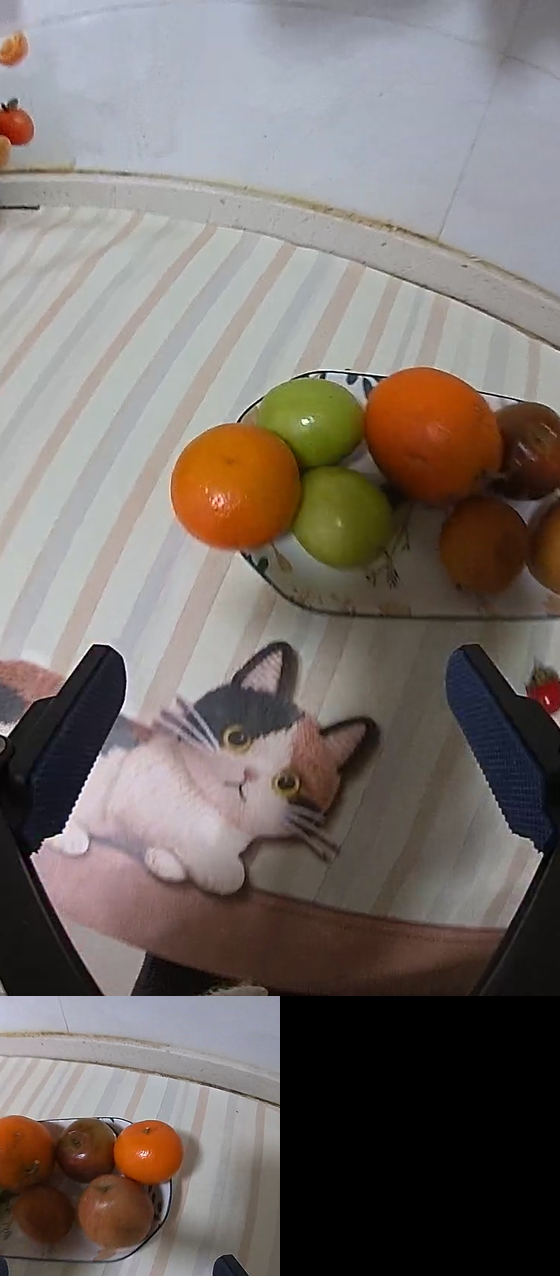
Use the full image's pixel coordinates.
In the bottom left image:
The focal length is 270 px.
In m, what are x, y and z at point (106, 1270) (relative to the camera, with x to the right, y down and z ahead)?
(-0.031, 0.131, 0.244)

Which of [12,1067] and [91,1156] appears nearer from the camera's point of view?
[91,1156]

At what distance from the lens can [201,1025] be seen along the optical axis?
312mm

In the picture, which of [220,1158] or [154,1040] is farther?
[154,1040]

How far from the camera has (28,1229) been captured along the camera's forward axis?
21.7 centimetres

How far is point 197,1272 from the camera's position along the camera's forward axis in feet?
0.794

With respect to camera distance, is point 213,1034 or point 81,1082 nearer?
point 213,1034

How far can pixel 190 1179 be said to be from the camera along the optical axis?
0.297 m

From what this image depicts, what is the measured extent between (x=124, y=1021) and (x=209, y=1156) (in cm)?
20.1

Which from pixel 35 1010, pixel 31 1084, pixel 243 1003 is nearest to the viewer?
pixel 243 1003

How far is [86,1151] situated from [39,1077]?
0.203 meters

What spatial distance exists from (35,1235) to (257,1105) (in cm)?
32.1

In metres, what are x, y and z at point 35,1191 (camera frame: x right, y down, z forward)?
(-0.094, 0.049, 0.230)

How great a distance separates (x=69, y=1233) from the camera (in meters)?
0.253

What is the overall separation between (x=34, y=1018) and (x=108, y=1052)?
0.126 meters

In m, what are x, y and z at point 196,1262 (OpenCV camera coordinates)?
(0.059, 0.123, 0.248)

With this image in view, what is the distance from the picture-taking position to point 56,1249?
9.34 inches

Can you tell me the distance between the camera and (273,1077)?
330 millimetres

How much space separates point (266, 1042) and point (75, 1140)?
0.255m

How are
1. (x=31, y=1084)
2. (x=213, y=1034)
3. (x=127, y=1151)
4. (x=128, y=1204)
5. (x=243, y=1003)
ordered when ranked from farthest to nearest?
(x=31, y=1084) > (x=213, y=1034) > (x=243, y=1003) > (x=127, y=1151) > (x=128, y=1204)

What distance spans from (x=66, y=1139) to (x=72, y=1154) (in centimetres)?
1.6

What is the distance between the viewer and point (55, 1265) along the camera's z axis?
244 mm

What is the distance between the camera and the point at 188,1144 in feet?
1.054
